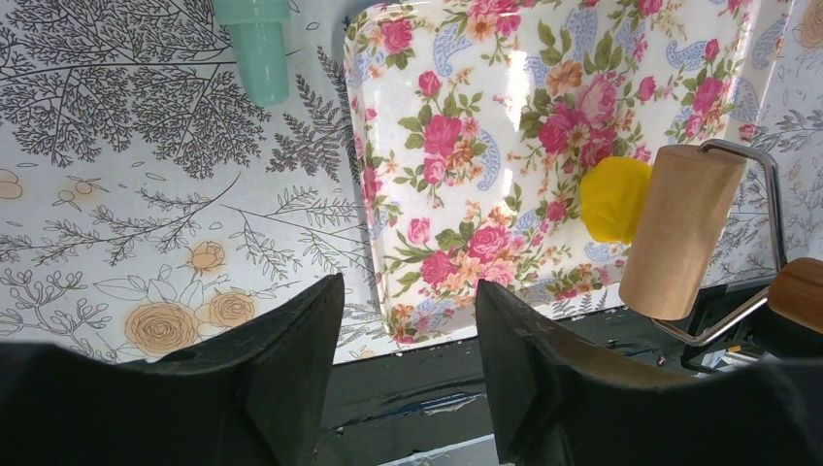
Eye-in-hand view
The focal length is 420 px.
To get to the floral tray at x=466, y=116, what vertical direction in the photo does the dough need to move in?
1. up 2. down
1. up
Tell me: which way should the gripper move sideways to line up with the mint cup, left or right?
1. right 2. left
2. left
In camera terms, the target is the floral tray at x=466, y=116: what left/right, up/down and forward/back move should the mint cup at x=254, y=49 make to get there?
1. 10 cm left, 1 cm down, 7 cm forward 2. 10 cm right, 1 cm down, 7 cm forward
2. 10 cm right, 1 cm down, 7 cm forward
To put the mint cup where the dough is, should it go right or left in the photo?
1. left 2. right
2. right
With the camera as the reference point, is the mint cup farther or closer than the dough?
1. farther 2. closer
2. closer
